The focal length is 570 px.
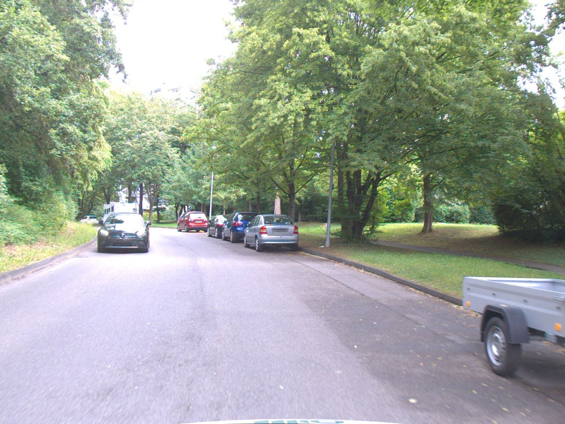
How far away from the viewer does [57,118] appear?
18.3 metres

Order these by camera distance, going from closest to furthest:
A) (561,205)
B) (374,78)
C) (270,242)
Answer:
1. (374,78)
2. (270,242)
3. (561,205)

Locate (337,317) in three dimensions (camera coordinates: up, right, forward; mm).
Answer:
(-1490, 807, 8451)

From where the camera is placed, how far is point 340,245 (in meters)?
22.9

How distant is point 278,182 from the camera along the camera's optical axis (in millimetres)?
38130

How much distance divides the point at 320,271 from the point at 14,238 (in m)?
9.38

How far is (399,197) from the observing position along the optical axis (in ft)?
129

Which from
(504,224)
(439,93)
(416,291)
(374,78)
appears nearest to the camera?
(416,291)

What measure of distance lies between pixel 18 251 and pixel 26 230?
3.14m

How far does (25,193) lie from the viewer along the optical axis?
2778 cm

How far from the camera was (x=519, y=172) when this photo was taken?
21.8 m

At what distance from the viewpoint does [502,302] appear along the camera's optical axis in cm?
577

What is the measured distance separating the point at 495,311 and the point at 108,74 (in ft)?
56.9

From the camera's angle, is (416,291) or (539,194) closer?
(416,291)

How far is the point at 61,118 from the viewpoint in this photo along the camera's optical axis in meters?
18.1

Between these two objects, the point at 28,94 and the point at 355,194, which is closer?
the point at 28,94

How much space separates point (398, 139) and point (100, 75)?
11.4 metres

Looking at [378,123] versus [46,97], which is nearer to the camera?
[46,97]

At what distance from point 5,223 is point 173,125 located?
186 ft

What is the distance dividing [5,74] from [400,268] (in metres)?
11.1

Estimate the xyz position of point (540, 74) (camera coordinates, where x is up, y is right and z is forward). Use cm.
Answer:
(512, 1006, 2242)

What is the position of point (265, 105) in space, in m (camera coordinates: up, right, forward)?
(3.35, -0.59, 18.90)

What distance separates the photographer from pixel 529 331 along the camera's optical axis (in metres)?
5.81
